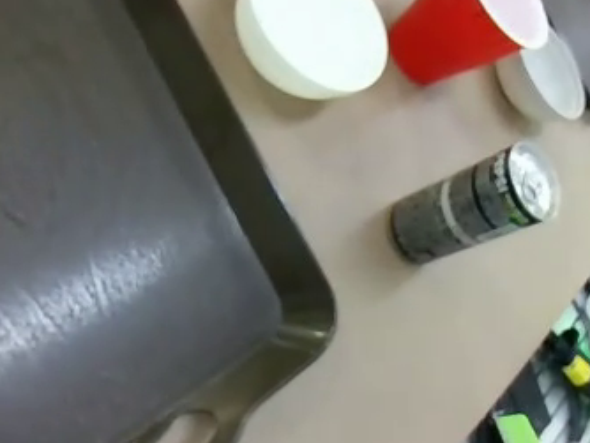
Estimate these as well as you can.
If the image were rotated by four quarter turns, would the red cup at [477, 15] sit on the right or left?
right
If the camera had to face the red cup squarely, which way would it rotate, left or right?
right
